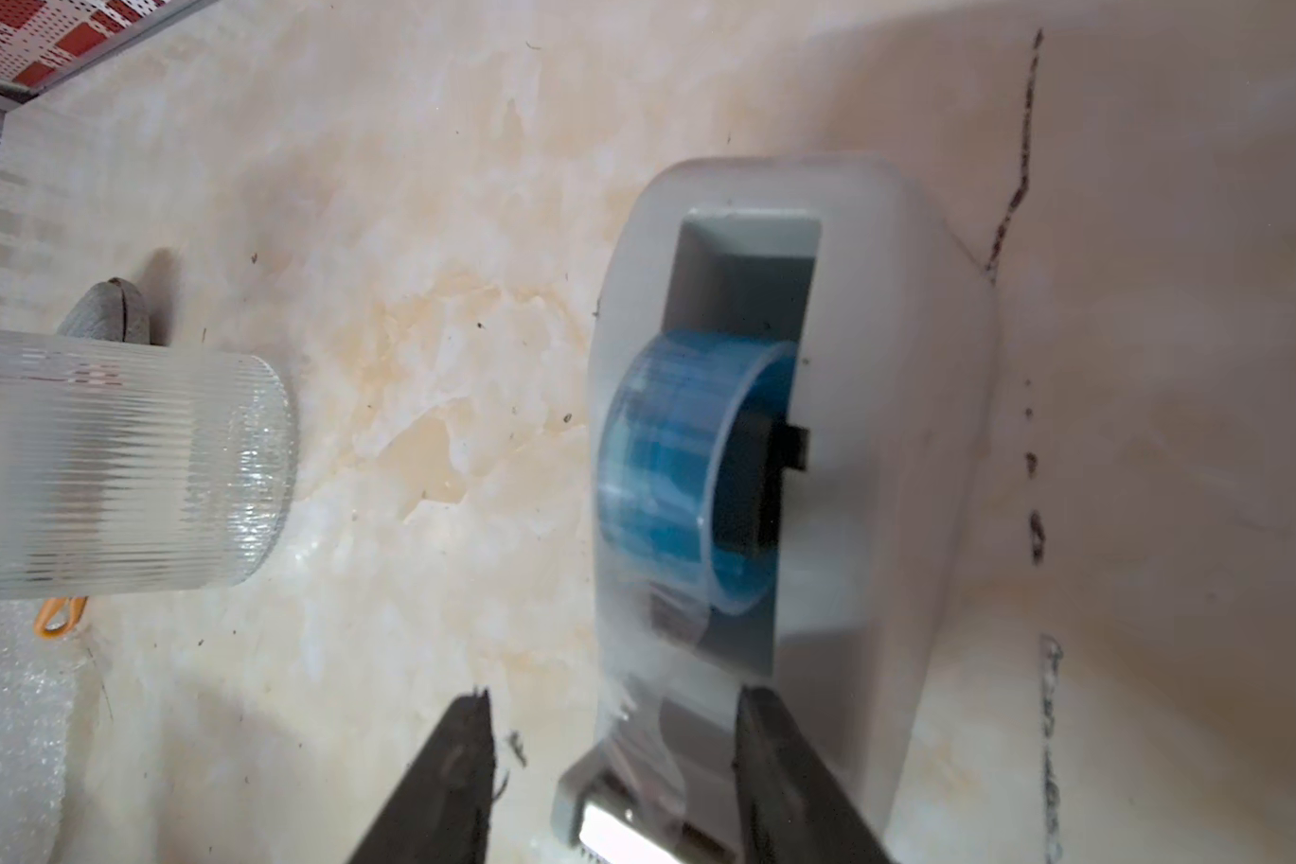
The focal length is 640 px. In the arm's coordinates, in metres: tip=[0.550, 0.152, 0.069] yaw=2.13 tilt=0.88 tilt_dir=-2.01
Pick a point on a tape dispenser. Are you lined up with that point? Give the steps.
Tape dispenser: pixel (870, 418)
Spot straight below the gripper: (676, 719)
Gap right in the image ~ 0.041 m
Gap up in the image ~ 0.044 m
Image right, in the arm's axes = (cos(yaw), sin(yaw)) = (cos(2.13), sin(2.13)) = (-0.531, 0.848)
Image up, in the arm's axes = (-sin(yaw), cos(yaw)) = (-0.848, -0.531)
Move = gap right * image right + gap up * image up = 0.041 * (-0.531, 0.848) + 0.044 * (-0.848, -0.531) = (-0.059, 0.011) m
Goal = tip + move = (0.550, 0.152) + (-0.059, 0.011) = (0.491, 0.163) m
Distance to move = sqrt((-0.059)**2 + 0.011**2) = 0.060 m
Lined up (within 0.02 m)? 0.060 >= 0.02, so no
